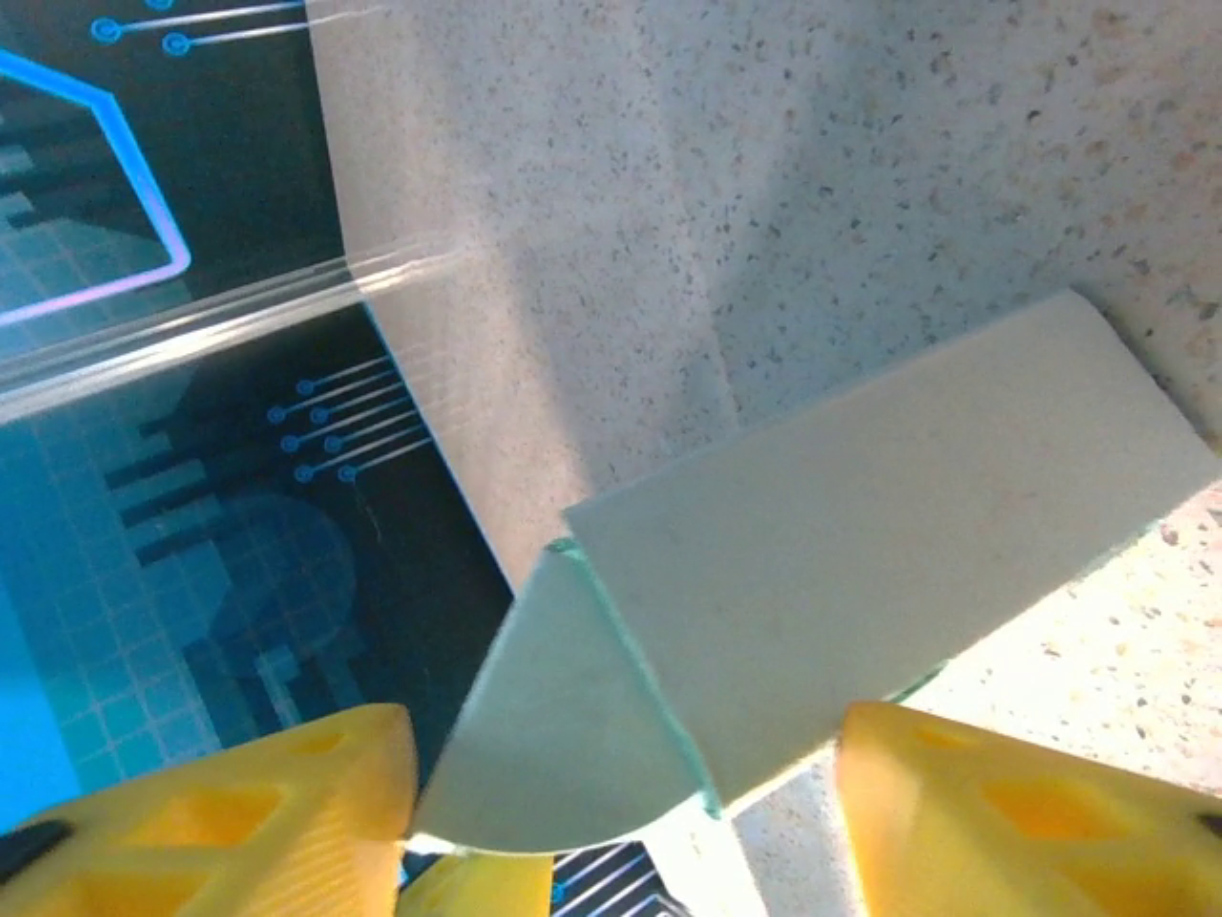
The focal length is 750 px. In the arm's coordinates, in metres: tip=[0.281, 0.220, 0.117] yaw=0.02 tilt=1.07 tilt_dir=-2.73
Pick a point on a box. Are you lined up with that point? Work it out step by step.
Box: at (898, 537)
Spot straight below the gripper: (645, 731)
Error right in the picture ≈ -0.003 m
Error up in the picture ≈ 0.006 m
Picture right, in the arm's axes = (cos(yaw), sin(yaw)) = (cos(0.02), sin(0.02)) = (1.000, 0.020)
Picture up, in the arm's axes = (-sin(yaw), cos(yaw)) = (-0.020, 1.000)
Move = error right * picture right + error up * picture up = -0.003 * (1.000, 0.020) + 0.006 * (-0.020, 1.000) = (-0.003, 0.006) m
Goal = tip + move = (0.281, 0.220) + (-0.003, 0.006) = (0.278, 0.226) m
Length of the move = sqrt((-0.003)^2 + 0.006^2) = 0.007 m
Lined up (within 0.02 m)? 0.007 < 0.02, so yes
